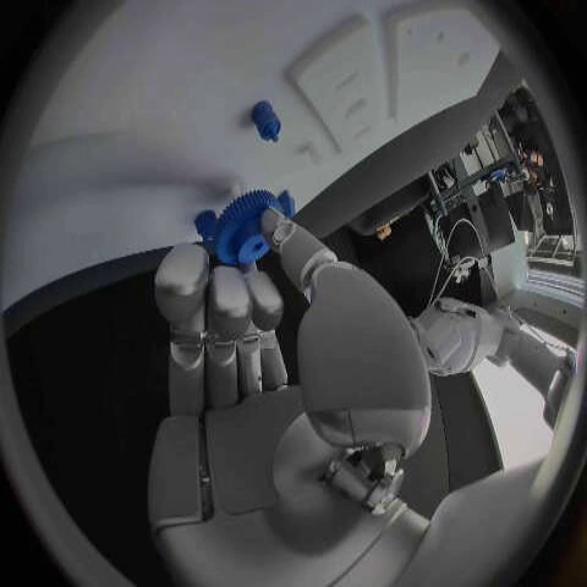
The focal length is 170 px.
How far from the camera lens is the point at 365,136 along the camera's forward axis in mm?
131

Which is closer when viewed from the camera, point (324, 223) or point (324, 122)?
point (324, 122)

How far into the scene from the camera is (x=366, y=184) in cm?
29.3

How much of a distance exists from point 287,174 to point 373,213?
122.0cm

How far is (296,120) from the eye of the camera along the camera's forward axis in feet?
0.30

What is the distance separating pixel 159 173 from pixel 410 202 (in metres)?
1.35

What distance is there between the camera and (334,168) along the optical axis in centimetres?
17.8

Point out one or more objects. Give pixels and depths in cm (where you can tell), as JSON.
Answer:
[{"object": "gear", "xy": [245, 225]}, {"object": "board", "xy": [136, 110]}, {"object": "small blue peg", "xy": [264, 120], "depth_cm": 7.3}]

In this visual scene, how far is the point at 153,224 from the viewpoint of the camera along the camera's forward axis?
0.10m

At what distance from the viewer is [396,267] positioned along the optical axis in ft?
7.75

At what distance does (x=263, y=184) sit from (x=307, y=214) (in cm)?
18.4

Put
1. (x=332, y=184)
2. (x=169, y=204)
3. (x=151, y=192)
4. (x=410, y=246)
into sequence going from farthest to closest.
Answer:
(x=410, y=246)
(x=332, y=184)
(x=169, y=204)
(x=151, y=192)

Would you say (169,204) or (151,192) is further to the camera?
(169,204)

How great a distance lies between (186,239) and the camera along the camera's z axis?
155 mm

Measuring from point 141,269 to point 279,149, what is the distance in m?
0.19

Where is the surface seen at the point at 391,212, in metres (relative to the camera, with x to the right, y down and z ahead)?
(0.766, -0.487, 1.032)

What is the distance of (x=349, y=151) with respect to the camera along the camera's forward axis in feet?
0.49

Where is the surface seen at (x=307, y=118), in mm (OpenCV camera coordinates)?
(13, -103, 94)
